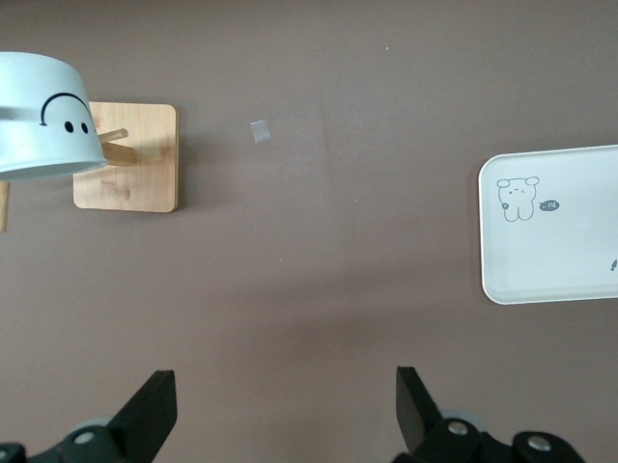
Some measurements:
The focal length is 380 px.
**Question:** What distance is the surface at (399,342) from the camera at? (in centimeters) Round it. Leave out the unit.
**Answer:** 57

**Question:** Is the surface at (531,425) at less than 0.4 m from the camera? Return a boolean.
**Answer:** False

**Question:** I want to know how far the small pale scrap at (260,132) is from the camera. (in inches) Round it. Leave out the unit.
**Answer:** 22

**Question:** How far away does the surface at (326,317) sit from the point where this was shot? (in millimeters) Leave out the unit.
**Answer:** 578

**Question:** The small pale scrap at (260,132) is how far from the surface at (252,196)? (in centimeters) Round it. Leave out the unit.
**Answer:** 10

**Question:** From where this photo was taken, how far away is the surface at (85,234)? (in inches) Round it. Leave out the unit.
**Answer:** 23

